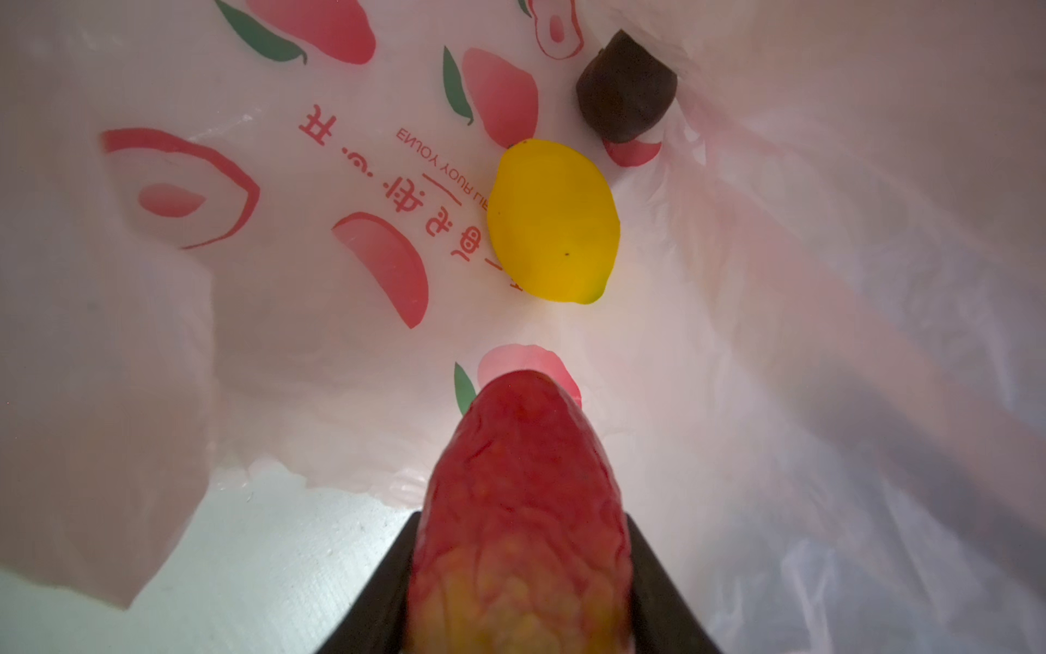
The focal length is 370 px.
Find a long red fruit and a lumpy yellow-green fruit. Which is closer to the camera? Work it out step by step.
Long red fruit: at (521, 575), depth ≈ 6.4 cm
Lumpy yellow-green fruit: at (553, 223), depth ≈ 19.3 cm
Depths: 6.4 < 19.3
Closer to the camera: long red fruit
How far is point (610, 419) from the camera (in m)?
0.257
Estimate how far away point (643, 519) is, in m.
0.265
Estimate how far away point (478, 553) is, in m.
0.067
